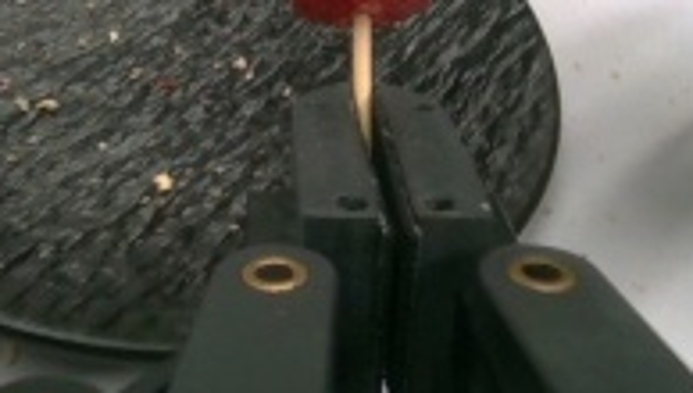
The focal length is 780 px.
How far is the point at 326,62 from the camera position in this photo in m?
0.21

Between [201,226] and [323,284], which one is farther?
[201,226]

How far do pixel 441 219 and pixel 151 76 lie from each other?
0.13 meters

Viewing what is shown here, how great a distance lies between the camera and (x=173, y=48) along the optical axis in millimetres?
200

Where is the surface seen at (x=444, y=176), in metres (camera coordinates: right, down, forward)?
(0.010, -0.002, 0.085)

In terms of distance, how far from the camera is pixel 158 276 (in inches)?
5.89

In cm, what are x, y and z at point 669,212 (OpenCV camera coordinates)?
(9.0, 0.4, 22.7)

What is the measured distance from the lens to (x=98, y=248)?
0.15 meters

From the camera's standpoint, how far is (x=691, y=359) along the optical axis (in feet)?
0.65

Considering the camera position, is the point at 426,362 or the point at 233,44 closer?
the point at 426,362

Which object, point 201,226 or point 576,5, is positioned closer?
point 201,226

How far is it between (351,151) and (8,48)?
130 mm

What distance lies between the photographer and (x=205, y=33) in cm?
20.8

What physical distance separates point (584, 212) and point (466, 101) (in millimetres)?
45

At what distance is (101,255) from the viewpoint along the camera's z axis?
15.0cm

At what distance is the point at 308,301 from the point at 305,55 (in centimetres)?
15.2

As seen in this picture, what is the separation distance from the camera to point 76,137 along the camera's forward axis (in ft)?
0.57

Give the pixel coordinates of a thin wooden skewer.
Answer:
(359, 62)
